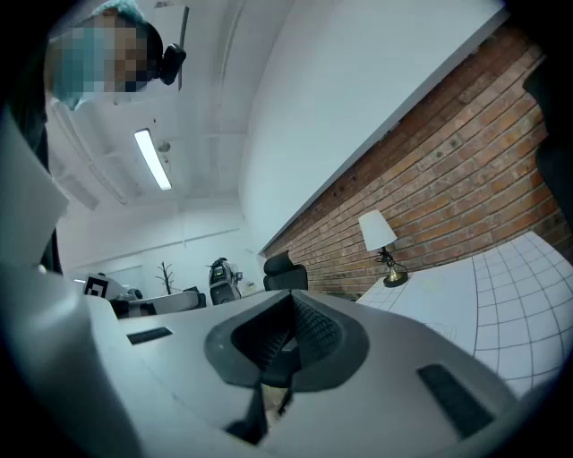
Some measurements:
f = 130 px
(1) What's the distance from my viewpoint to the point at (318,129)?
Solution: 29.2in
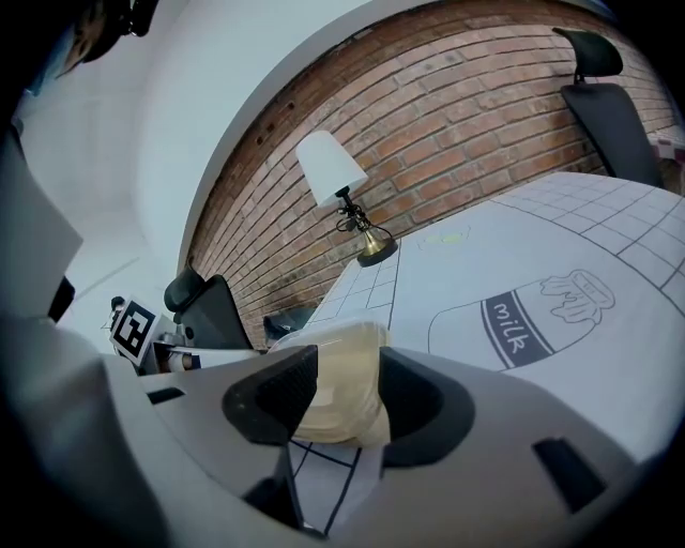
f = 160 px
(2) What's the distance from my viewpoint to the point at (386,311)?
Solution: 9.3in
